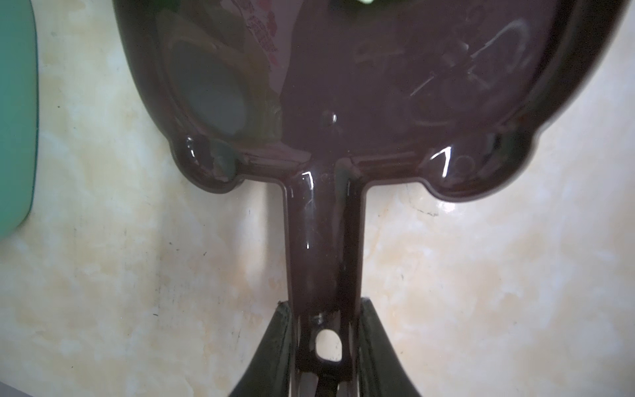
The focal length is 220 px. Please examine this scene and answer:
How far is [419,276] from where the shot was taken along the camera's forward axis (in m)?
0.115

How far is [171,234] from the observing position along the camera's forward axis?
0.133 m

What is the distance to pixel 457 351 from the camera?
12.2 cm

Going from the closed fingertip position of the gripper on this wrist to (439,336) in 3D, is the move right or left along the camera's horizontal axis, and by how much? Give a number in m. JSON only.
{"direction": "right", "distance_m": 0.066}

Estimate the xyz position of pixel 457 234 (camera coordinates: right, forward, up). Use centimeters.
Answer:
(6.6, 10.7, -2.0)

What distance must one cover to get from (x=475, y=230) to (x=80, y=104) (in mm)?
216

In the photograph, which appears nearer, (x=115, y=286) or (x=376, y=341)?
(x=376, y=341)

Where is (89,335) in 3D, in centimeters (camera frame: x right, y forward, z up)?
(-17.5, 16.7, -10.3)

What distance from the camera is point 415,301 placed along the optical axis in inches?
4.67

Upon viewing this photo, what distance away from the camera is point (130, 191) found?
13.0cm

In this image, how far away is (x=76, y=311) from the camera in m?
0.163

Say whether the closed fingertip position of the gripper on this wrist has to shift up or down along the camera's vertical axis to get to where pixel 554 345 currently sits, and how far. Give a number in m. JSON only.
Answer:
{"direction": "down", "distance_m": 0.023}

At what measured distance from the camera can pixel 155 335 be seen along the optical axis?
0.512 feet

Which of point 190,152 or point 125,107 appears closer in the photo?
point 190,152

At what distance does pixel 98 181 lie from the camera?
0.132 meters

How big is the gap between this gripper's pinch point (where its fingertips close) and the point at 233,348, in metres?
0.092

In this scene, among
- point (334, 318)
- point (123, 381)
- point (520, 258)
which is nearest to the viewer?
point (334, 318)

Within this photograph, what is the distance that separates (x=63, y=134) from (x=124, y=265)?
8.0 cm

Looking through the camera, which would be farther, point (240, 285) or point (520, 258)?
point (240, 285)

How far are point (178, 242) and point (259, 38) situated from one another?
11.5cm

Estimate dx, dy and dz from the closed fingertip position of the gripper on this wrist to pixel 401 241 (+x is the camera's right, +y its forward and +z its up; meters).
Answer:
(0.041, 0.018, 0.027)

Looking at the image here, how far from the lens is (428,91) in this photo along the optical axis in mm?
82

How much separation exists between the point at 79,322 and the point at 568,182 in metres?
0.310

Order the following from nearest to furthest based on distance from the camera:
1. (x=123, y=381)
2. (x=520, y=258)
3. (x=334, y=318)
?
(x=334, y=318) < (x=520, y=258) < (x=123, y=381)

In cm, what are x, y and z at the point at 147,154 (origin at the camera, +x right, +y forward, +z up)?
(-9.7, 12.3, 1.8)

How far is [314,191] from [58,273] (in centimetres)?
20.5

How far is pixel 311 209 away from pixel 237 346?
0.122m
